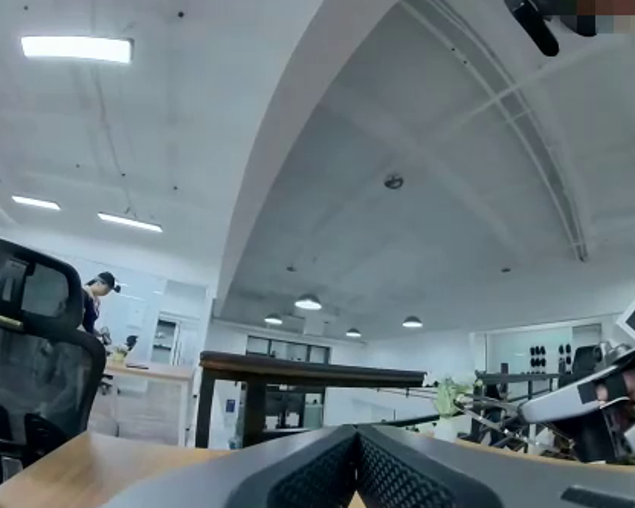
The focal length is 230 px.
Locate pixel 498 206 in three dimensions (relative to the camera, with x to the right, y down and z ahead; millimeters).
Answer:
(2576, -825, 2813)

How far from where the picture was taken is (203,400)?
1.789 ft

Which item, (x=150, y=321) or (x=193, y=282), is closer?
(x=150, y=321)

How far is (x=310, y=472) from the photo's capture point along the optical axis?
5.7 centimetres

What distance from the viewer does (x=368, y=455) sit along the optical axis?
0.230 feet

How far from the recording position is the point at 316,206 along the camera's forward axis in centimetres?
364.4

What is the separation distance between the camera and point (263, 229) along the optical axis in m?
4.254

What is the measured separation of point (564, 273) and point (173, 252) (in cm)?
823.9

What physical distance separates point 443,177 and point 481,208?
832 mm

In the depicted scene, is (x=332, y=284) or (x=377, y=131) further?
(x=332, y=284)

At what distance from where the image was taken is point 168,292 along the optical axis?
14.202 feet

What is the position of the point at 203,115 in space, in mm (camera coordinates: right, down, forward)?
(-1471, -1831, 2792)

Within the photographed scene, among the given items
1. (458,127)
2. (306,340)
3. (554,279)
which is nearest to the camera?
(458,127)

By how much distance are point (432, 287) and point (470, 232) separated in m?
2.115

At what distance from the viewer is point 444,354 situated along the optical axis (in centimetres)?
470.1

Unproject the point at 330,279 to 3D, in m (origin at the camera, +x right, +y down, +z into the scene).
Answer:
(0.301, 0.608, 5.453)

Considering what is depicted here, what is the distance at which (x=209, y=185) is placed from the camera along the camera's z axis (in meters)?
3.865

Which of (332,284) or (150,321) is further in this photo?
(332,284)

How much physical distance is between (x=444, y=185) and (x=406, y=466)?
11.179 feet

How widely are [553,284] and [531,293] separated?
1.801 feet

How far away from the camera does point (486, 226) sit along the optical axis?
3.180 metres

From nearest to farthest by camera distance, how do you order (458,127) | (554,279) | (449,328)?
(458,127)
(554,279)
(449,328)

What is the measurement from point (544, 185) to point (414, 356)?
469.0cm
